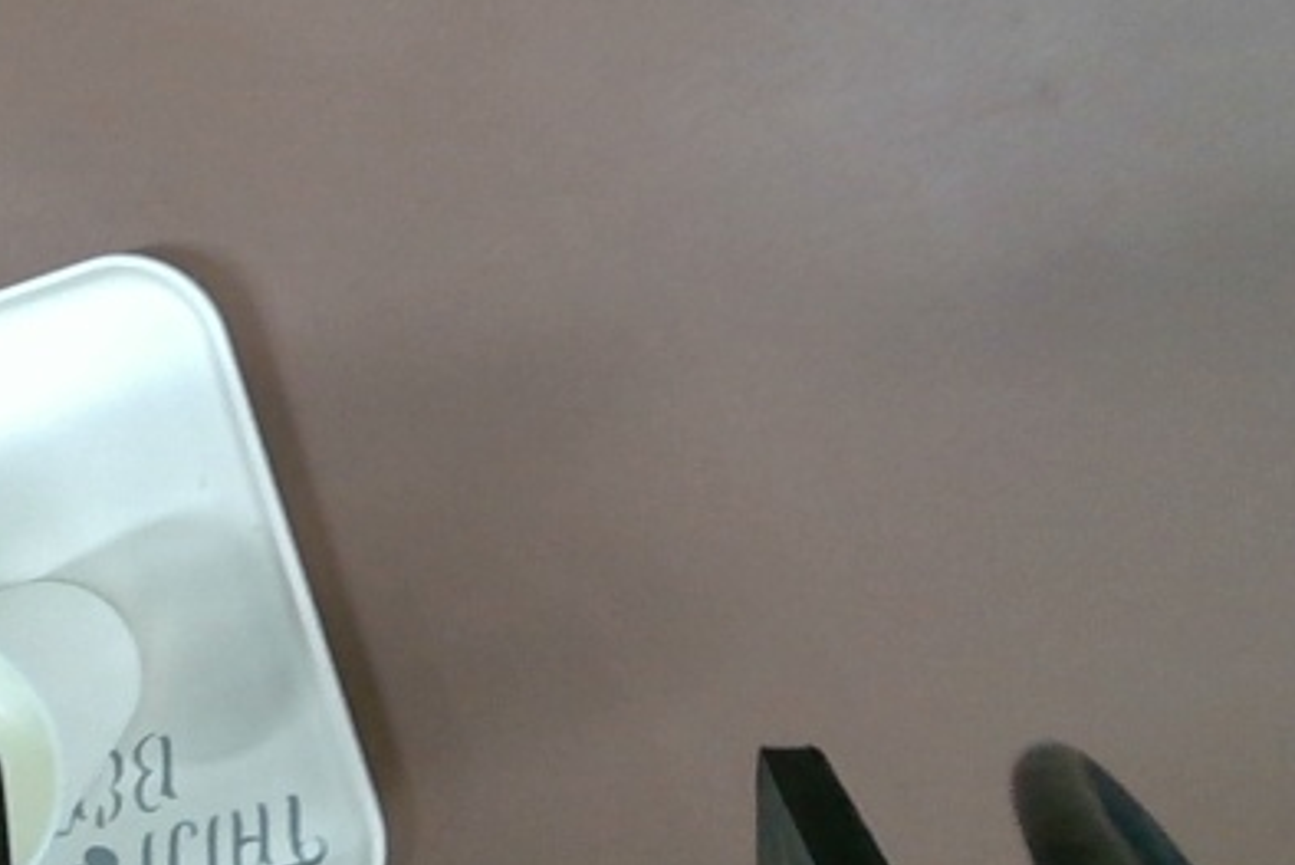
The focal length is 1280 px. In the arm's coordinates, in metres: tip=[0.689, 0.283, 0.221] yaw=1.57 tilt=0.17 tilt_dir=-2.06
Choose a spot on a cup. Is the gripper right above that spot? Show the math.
Cup: at (57, 698)
Spot straight below the gripper: (530, 476)
Error right in the image: about -0.120 m
Error up in the image: about -0.049 m
Image right, in the arm's axes = (cos(yaw), sin(yaw)) = (cos(1.57), sin(1.57)) = (0.001, 1.000)
Image up, in the arm's axes = (-sin(yaw), cos(yaw)) = (-1.000, 0.001)
Move = error right * image right + error up * image up = -0.120 * (0.001, 1.000) + (-0.049) * (-1.000, 0.001) = (0.049, -0.120) m
New position = tip + move = (0.689, 0.283) + (0.049, -0.120) = (0.738, 0.163) m
Length of the move = sqrt(0.049^2 + (-0.120)^2) = 0.130 m
Lined up (within 0.02 m)? 0.130 >= 0.02, so no
